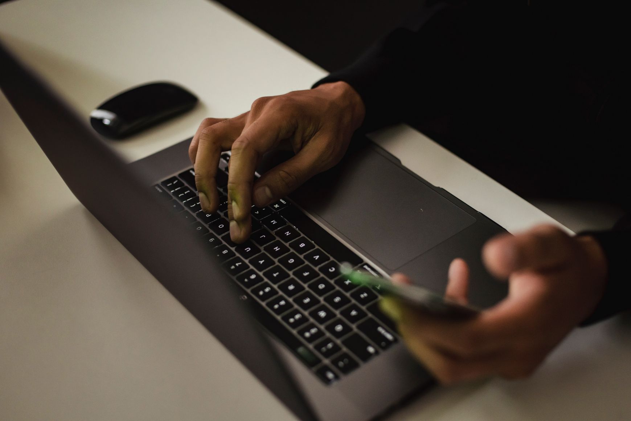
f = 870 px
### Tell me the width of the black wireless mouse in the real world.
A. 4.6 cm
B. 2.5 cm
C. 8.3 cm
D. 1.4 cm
A

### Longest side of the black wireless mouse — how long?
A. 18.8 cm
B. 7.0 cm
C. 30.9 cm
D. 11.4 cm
D

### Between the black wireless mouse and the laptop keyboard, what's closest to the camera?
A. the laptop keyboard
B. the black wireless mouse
A

